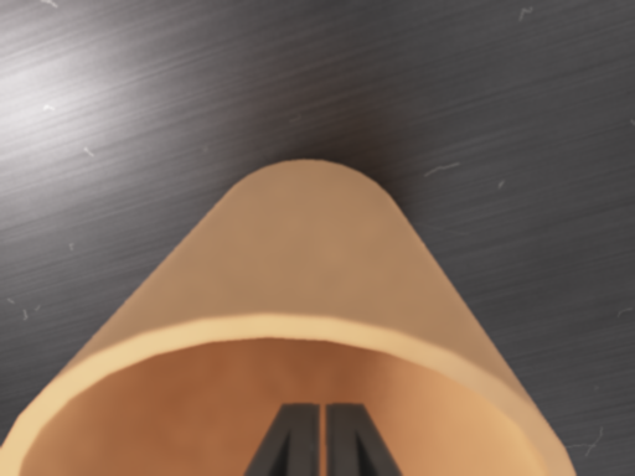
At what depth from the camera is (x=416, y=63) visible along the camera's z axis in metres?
0.14

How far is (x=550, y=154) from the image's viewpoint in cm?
14.4

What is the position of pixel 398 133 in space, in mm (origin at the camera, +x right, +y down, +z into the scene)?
(21, -27, 142)

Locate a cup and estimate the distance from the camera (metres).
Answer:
[292, 283], 0.071 metres

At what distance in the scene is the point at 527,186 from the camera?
0.15 meters

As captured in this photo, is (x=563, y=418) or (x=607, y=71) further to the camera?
(x=563, y=418)

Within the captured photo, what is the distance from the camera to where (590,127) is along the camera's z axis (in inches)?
5.54

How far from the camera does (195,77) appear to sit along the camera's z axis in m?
0.14

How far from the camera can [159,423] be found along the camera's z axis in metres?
0.12

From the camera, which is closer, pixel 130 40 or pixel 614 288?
pixel 130 40

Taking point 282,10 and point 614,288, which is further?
point 614,288

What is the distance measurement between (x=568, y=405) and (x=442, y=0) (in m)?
0.13

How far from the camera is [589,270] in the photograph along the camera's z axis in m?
0.16

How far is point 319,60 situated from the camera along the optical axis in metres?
0.14

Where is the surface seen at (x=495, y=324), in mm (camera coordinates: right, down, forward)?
(53, 26, 169)

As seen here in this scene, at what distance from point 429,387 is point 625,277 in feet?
0.24

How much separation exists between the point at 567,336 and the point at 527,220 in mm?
43
